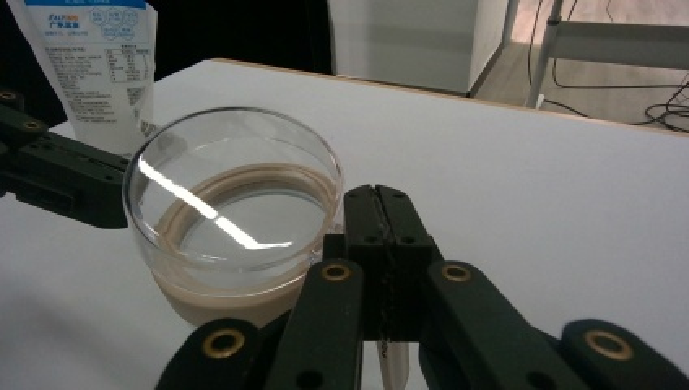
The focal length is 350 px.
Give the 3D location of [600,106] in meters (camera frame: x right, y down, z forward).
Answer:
(1.183, -0.406, 1.616)

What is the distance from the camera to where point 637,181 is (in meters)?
0.274

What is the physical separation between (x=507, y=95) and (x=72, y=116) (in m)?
1.804

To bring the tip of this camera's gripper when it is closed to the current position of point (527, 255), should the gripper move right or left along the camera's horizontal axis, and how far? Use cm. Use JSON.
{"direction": "right", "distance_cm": 11.1}

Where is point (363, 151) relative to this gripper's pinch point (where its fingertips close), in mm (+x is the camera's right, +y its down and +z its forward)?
(10, -48, 229)

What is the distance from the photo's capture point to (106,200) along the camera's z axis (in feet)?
0.462

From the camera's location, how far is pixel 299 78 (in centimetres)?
49.6

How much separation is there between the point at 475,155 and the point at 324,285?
287 millimetres

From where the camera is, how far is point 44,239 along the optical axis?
0.935 ft

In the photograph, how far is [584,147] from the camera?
1.034 feet

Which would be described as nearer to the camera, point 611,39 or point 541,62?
point 611,39

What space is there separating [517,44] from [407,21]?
42.19 inches

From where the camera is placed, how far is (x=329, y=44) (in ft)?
5.732

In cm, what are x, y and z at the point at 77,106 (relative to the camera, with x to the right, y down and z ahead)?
(-24.1, -8.0, 31.7)

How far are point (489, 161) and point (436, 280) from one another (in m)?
0.271

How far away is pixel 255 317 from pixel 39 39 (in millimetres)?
343

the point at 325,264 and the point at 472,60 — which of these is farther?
the point at 472,60

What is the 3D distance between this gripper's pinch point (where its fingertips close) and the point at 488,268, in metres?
0.146

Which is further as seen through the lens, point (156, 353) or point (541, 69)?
point (541, 69)

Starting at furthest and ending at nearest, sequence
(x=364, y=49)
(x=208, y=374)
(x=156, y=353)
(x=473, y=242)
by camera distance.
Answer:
(x=364, y=49), (x=473, y=242), (x=156, y=353), (x=208, y=374)

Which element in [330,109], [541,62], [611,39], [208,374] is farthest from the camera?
[541,62]

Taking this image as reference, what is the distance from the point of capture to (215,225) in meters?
0.152

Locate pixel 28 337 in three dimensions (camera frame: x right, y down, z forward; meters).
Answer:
(-0.195, 0.088, 0.217)

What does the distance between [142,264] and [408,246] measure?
244 mm

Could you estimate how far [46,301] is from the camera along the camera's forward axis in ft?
0.778

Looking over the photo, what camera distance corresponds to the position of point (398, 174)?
308mm

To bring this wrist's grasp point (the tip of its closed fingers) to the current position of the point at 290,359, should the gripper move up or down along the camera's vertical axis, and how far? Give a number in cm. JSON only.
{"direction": "down", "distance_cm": 1.7}
